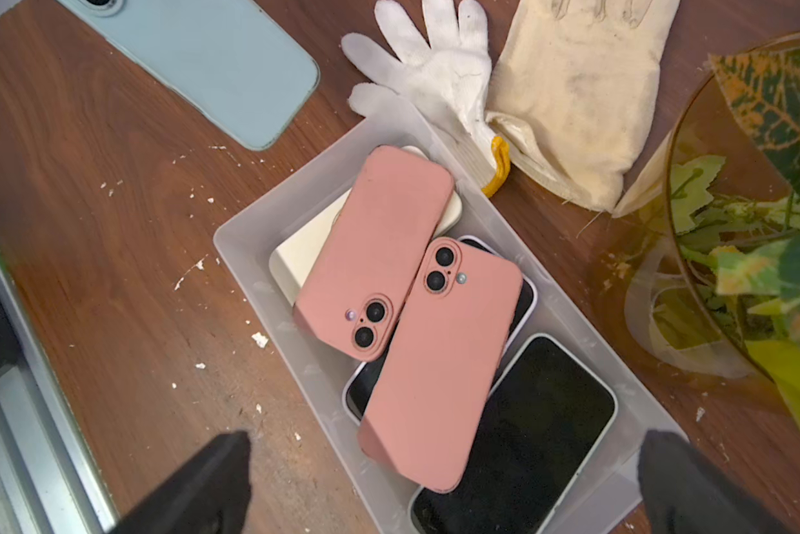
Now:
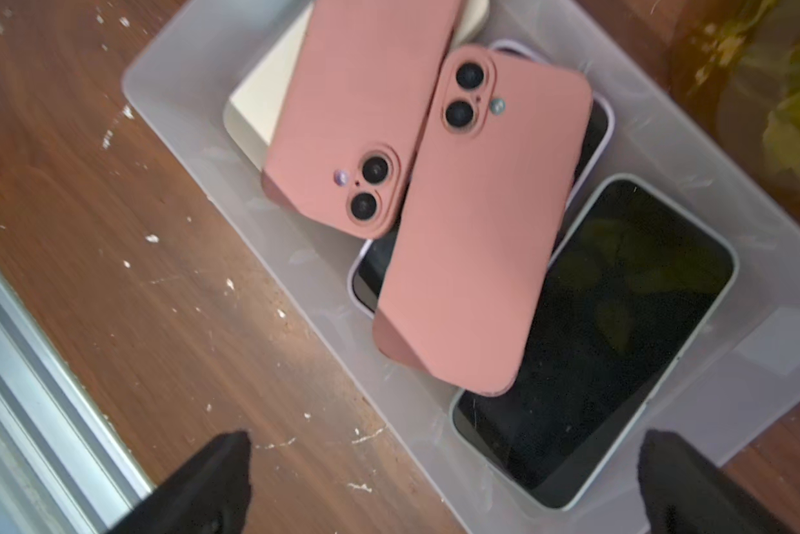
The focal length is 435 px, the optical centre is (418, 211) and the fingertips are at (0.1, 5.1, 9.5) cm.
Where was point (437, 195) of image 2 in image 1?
[416, 333]
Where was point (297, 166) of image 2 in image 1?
[319, 302]
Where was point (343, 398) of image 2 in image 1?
[340, 515]
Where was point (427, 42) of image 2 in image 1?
[418, 231]
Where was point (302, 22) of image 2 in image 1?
[337, 206]
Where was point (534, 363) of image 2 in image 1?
[475, 470]
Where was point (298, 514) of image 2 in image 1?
out of view
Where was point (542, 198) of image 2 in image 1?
[486, 342]
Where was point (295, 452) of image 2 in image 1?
out of view
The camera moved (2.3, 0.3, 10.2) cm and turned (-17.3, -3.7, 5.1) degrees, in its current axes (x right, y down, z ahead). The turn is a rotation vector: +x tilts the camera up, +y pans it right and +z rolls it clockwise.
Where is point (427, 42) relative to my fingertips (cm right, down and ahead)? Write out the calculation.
In image 1: (418, 231)
Lens distortion: small, but non-square pixels can throw off triangulation
Estimated depth ≈ 21.9 cm
Right of the camera ≈ 0.5 cm
Down from the camera ≈ -7.9 cm
Offset = (right, down, depth) - fingertips = (0.5, -7.9, 21.9) - (0.1, 5.1, 9.5) = (0.4, -13.0, 12.4) cm
Is that point where the fingertips would close? no
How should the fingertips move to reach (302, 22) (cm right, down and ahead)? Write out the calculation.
In image 1: (337, 206)
Lens distortion: small, but non-square pixels can throw off triangulation
Estimated depth ≈ 23.8 cm
Right of the camera ≈ -6.4 cm
Down from the camera ≈ -9.7 cm
Offset = (right, down, depth) - fingertips = (-6.4, -9.7, 23.8) - (0.1, 5.1, 9.5) = (-6.5, -14.8, 14.3) cm
Is that point where the fingertips would close? no
